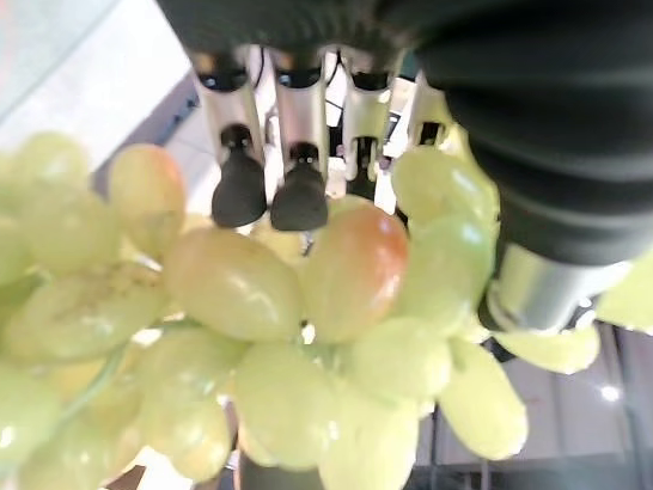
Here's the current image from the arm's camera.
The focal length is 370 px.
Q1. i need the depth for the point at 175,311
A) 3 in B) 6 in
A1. A

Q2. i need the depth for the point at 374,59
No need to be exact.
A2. 3 in

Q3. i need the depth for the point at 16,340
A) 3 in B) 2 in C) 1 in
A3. A

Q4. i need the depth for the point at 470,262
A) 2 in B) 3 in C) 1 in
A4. B

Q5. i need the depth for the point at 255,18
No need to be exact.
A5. 3 in

